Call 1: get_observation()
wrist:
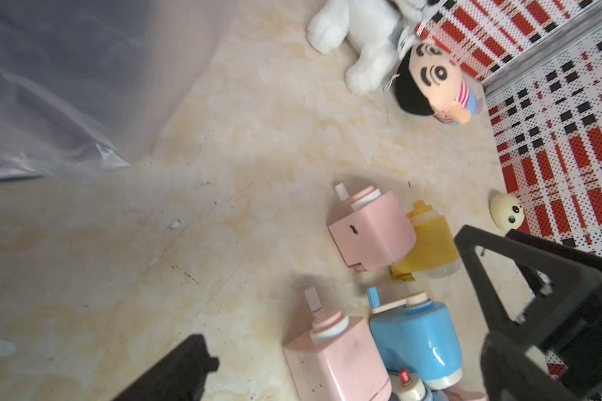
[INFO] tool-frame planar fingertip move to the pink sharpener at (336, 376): 0.4 cm left; 12.8 cm down
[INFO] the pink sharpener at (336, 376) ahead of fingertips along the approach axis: 7.0 cm
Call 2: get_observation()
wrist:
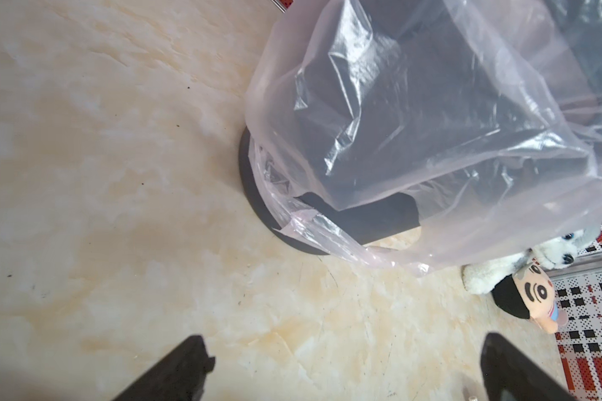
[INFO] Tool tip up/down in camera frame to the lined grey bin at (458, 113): Up
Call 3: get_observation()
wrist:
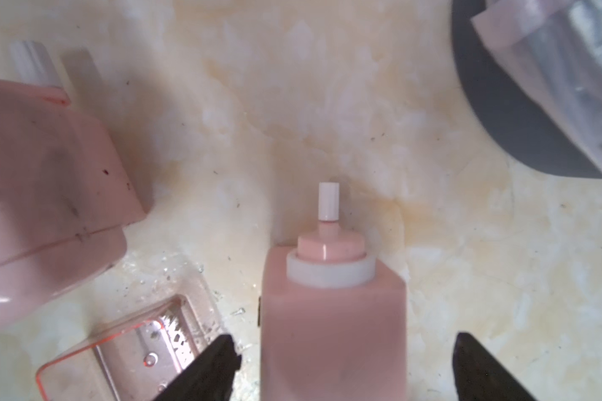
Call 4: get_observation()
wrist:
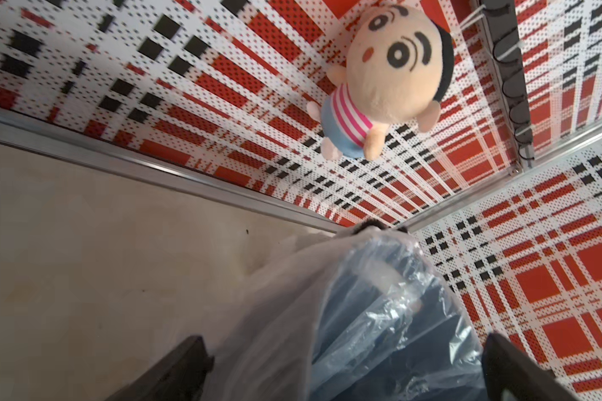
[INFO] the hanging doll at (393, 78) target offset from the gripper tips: 5.0 cm right; 5.2 cm up; 22.7 cm forward
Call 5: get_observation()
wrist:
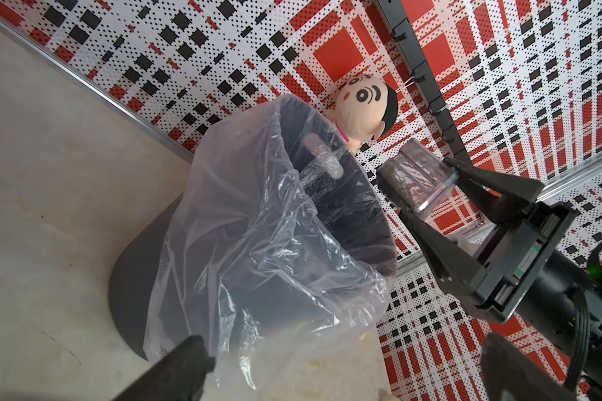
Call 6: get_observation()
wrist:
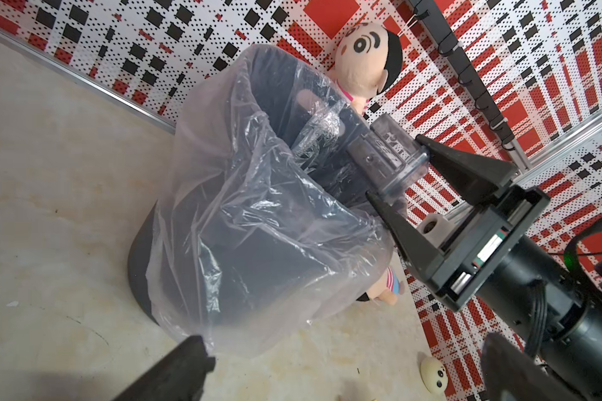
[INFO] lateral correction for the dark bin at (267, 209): 5.1 cm left
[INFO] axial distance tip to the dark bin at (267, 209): 10.5 cm
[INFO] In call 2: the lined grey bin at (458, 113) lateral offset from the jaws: 4.8 cm right
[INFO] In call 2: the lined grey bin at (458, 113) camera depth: 11.7 cm
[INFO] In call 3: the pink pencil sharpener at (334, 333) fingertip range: 0.6 cm
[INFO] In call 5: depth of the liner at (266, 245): 20.1 cm
